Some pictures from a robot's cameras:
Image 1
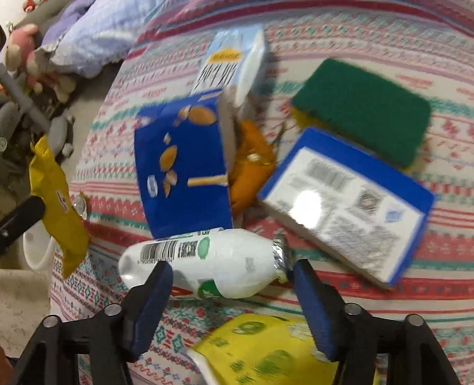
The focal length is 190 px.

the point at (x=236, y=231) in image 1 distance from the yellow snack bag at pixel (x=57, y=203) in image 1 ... 5.4 in
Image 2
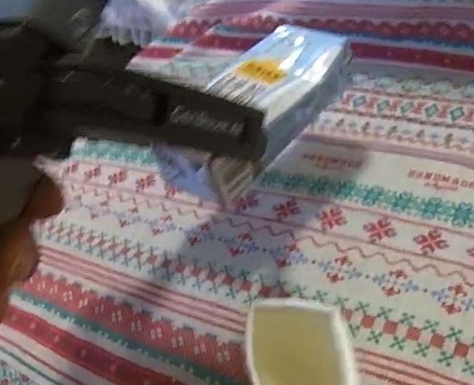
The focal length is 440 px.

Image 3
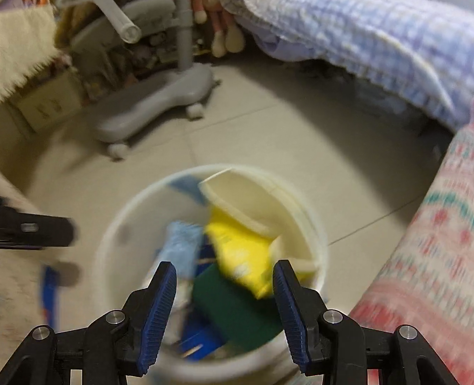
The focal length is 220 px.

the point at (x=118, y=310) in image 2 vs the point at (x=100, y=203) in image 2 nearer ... The point at (x=118, y=310) in image 2
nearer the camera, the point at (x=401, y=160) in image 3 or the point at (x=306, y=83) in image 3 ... The point at (x=401, y=160) in image 3
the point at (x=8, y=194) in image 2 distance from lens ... 5.7 in
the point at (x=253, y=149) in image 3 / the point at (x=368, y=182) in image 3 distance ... 14.5 in
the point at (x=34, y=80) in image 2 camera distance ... 4.6 in
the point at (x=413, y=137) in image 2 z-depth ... 12.6 in
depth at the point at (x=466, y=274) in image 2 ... 8.9 in
